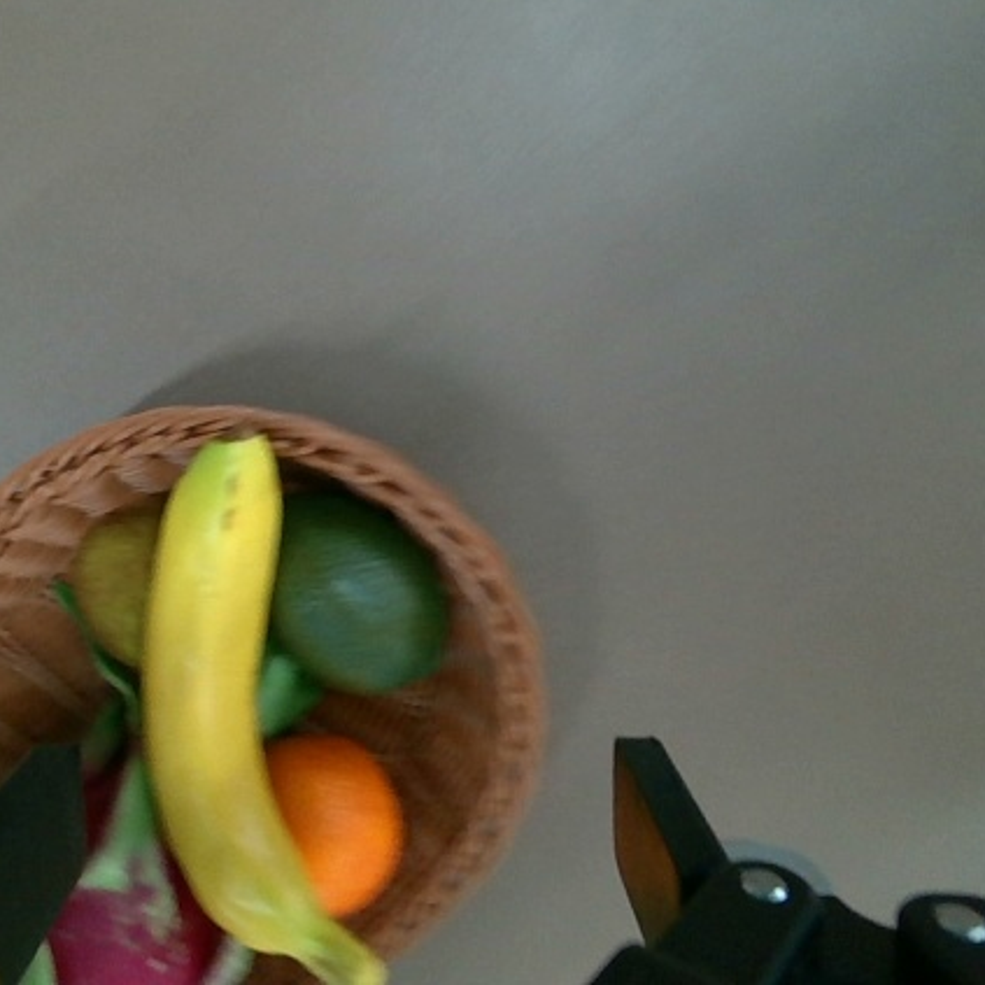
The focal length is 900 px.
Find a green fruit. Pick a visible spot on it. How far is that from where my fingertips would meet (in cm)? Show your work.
Where the fingertips would meet: at (349, 757), depth ≈ 16.4 cm
Green fruit: at (359, 590), depth ≈ 32.7 cm
Ahead = object depth - fingertip depth = 32.7 - 16.4 = 16.3 cm
Right of the fingertips ≈ -0.7 cm
Down from the fingertips ≈ -0.2 cm
Straight-line distance = sqrt(ahead^2 + right^2 + down^2) = sqrt(16.3^2 + (-0.7)^2 + (-0.2)^2) = 16.3 cm
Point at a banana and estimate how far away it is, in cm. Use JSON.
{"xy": [229, 839], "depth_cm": 30.5}
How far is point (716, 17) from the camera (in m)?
0.37
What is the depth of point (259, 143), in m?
0.37
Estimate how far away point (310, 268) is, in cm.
38.1
